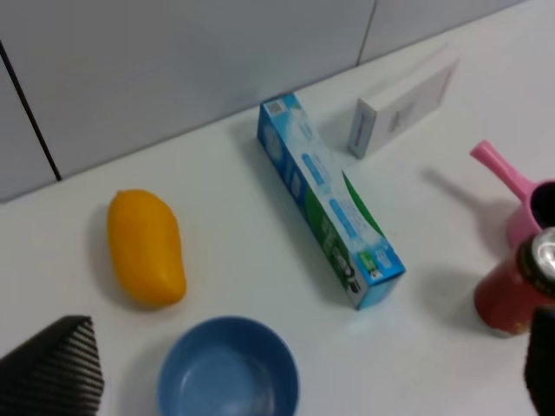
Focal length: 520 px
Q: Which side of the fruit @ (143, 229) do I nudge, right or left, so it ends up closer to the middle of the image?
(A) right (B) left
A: B
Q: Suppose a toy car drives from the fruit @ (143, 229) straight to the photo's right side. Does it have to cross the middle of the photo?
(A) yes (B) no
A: A
